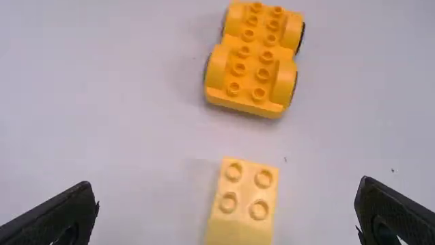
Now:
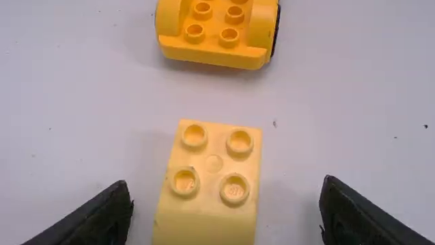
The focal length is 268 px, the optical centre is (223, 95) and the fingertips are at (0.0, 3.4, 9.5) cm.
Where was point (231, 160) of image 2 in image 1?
[258, 189]
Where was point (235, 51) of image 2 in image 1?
[263, 106]
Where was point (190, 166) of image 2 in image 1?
[232, 192]
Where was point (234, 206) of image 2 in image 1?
[259, 220]
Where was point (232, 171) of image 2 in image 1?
[259, 197]
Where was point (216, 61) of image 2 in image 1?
[247, 110]
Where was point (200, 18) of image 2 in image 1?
[237, 75]
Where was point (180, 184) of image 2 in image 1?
[224, 203]
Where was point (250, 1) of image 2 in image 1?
[275, 63]
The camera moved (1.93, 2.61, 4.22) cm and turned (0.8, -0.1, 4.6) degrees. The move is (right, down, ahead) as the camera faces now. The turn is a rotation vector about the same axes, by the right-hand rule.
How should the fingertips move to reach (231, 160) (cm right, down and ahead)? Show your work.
Same point in image 1: (258, 189)
Lens distortion: small
With the camera's turn undone = (258, 189) rotated by (-0.8, 0.1, -4.6) degrees = (266, 190)
Shift in x = 266 − 231 = 35 px
Pixels from centre = 266 − 223 = 43 px
Depth = (focal length × move right − pixels from centre × move ahead) / shift = (268 × 1.93 − 43 × 4.22) / 35 = (517.24 − 181.46) / 35 = 335.78 / 35 = 9.6 cm
Right of the camera = (x − centre x) × depth / focal length = (231 − 223) × 9.6 / 268 = 0.3 cm
Down from the camera = (y − centre y) × depth / focal length = (160 − 95) × 9.6 / 268 = 2.3 cm
From the fingertips = (right, down, depth) − fingertips = (0.3, 2.3, 9.6) − (0.0, 3.4, 9.5) = (0.3, -1.1, 0.1) cm
Between the fingers? maybe
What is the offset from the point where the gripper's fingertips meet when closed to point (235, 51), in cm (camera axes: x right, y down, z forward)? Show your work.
Same point in image 1: (263, 106)
Lens distortion: small
With the camera's turn undone = (263, 106) rotated by (-0.8, 0.1, -4.6) degrees = (264, 106)
Shift in y = 106 − 51 = 55 px
Pixels from centre = 106 − 95 = 11 px
Depth = (focal length × move down − pixels from centre × move ahead) / shift = (268 × 2.61 − 11 × 4.22) / 55 = (699.48 − 46.42) / 55 = 653.06 / 55 = 11.9 cm
Right of the camera = (x − centre x) × depth / focal length = (235 − 223) × 11.9 / 268 = 0.5 cm
Down from the camera = (y − centre y) × depth / focal length = (51 − 95) × 11.9 / 268 = -2.0 cm
From the fingertips = (right, down, depth) − fingertips = (0.5, -2.0, 11.9) − (0.0, 3.4, 9.5) = (0.5, -5.4, 2.4) cm
Between the fingers? no
